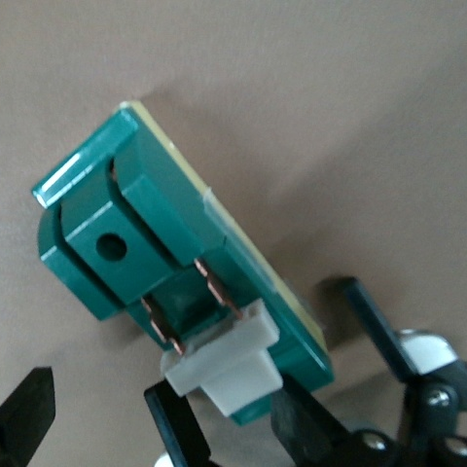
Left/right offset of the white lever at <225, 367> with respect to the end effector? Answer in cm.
right 2.1 cm
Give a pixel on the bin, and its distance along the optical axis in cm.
not found
